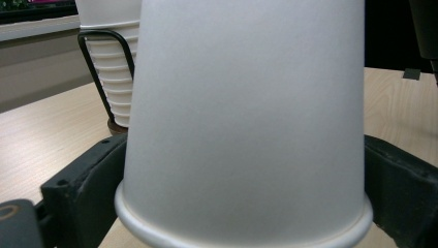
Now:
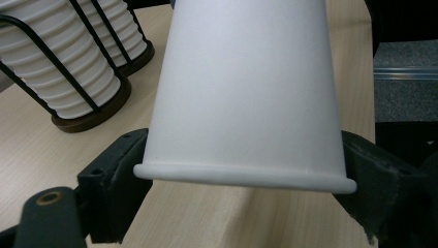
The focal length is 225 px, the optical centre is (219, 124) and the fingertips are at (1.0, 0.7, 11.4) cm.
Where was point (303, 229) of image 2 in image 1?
out of view
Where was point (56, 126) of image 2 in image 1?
[109, 129]
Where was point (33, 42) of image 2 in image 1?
[124, 56]
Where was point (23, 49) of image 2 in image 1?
[114, 59]
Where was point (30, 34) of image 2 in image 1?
[125, 50]
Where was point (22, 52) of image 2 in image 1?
[112, 61]
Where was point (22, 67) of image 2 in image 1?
[106, 73]
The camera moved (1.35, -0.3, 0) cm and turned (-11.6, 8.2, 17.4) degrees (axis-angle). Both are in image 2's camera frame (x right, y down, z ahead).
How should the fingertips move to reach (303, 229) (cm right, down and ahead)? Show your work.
Same point in image 1: out of view, so can't triangulate
Depth ~ 13.7 cm
Right of the camera = (x - centre x) * depth / focal length = (303 - 219) * 13.7 / 225 = 5.1 cm
Down from the camera = (y - centre y) * depth / focal length = (229 - 124) * 13.7 / 225 = 6.4 cm
From the fingertips = (right, down, depth) - fingertips = (5.1, 6.4, 13.7) - (1.0, 0.7, 11.4) = (4.1, 5.7, 2.3) cm
Would the fingertips close on that exact spot? no
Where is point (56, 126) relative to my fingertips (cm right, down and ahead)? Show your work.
Same point in image 1: (109, 129)
Lens distortion: small, but the parallax is too slight for a reliable depth
Depth ~ 27.2 cm
Right of the camera ~ -19.9 cm
Down from the camera ~ 0.3 cm
From the fingertips = (right, down, depth) - fingertips = (-19.9, 0.3, 27.2) - (1.0, 0.7, 11.4) = (-20.9, -0.4, 15.8) cm
Would the fingertips close on that exact spot? no
